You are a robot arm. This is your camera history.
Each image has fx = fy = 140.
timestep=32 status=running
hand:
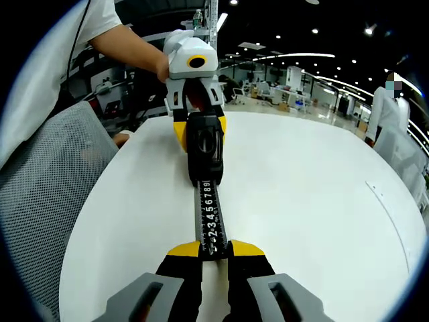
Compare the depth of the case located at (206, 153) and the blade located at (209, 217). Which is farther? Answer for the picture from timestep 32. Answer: the case
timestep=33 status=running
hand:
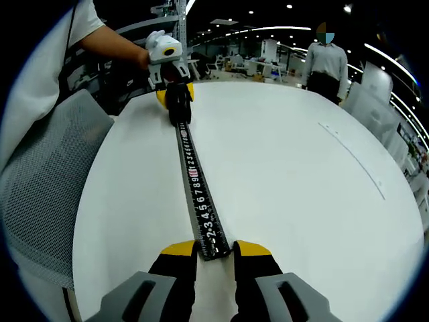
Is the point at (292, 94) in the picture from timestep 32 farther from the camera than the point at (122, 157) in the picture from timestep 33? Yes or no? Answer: yes
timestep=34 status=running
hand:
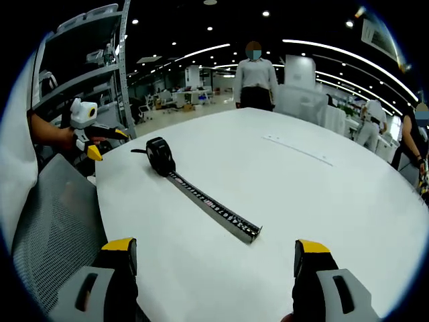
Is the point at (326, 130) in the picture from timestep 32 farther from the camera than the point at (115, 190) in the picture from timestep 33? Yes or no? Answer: yes
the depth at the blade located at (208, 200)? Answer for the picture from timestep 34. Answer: 0.250 m
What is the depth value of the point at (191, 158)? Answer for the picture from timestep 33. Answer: 0.198 m
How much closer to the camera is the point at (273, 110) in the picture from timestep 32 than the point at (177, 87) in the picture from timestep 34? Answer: 1.518 m
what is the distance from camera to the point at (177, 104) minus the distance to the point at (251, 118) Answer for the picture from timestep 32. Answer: -0.250 m
